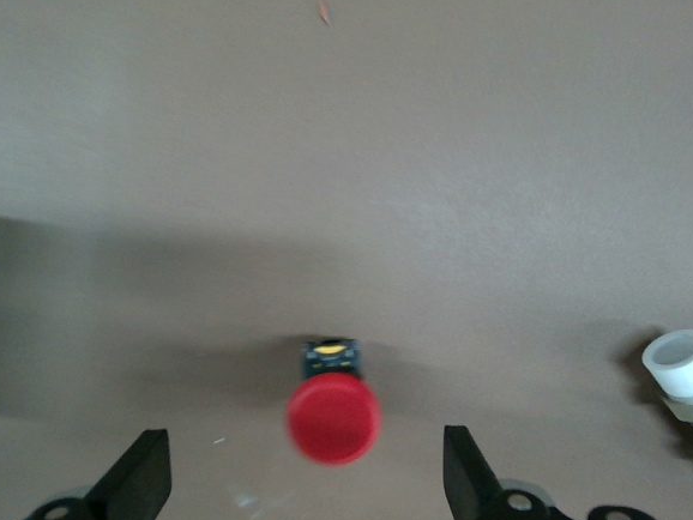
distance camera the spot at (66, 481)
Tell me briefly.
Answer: Around 0.265 m.
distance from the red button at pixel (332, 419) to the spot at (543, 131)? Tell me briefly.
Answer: Just about 0.195 m.
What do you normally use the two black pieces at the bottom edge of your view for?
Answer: They are my gripper's fingers, used for grasping and holding objects.
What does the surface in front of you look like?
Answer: It is a plain, mostly bare greyish-beige surface with some soft shadows on it.
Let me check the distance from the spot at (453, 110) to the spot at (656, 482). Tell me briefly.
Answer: Estimated: 0.254 m.
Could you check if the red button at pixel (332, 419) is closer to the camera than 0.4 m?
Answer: Yep.
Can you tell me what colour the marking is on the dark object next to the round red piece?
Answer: The marking on the dark object is yellow.
